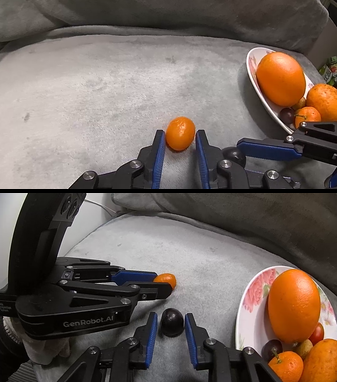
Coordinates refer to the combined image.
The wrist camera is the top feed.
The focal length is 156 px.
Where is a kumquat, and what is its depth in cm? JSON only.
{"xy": [180, 133], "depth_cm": 11.7}
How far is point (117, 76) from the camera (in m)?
0.159
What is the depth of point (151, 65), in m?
0.181
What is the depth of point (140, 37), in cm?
21.1
